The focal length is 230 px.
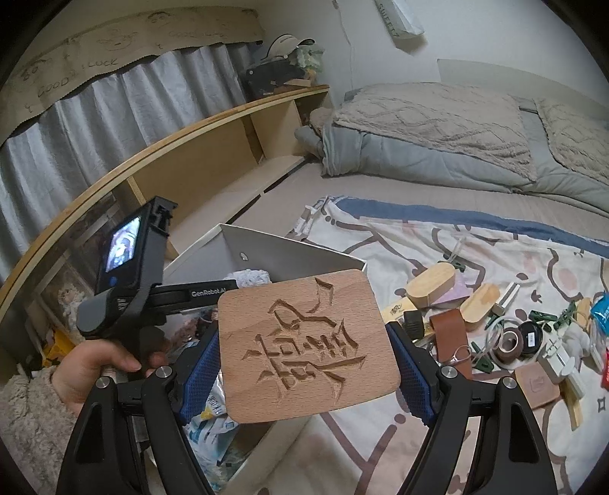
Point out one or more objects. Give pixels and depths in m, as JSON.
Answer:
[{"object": "carved wooden coaster", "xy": [308, 350], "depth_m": 0.091}, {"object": "brown leather strap", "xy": [451, 335], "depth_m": 0.250}, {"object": "wooden shelf", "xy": [190, 152], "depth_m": 0.728}, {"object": "patterned cloth", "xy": [438, 244], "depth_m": 0.384}]

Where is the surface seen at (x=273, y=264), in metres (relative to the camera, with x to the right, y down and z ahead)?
(-0.053, 0.005, 0.371)

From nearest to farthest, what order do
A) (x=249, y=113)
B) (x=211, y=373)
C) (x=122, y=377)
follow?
(x=211, y=373)
(x=122, y=377)
(x=249, y=113)

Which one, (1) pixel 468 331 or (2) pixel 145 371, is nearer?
(2) pixel 145 371

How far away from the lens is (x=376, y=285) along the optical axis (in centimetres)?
37.7

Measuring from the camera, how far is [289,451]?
0.21 metres

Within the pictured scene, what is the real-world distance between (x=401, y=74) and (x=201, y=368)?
1.20 meters

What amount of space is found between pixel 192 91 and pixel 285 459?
1132 mm

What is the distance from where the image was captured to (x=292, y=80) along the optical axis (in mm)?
809

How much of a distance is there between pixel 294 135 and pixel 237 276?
77.1cm

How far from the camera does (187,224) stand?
0.70 m

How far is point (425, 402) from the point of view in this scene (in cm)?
6.2

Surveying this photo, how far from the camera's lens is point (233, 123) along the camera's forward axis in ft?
2.78

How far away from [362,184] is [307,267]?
1.492ft

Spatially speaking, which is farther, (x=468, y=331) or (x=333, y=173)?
(x=333, y=173)

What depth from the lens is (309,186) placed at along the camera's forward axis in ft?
2.39

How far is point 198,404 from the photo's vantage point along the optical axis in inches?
2.71

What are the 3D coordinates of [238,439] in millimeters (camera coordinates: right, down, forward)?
(-73, 189, 189)
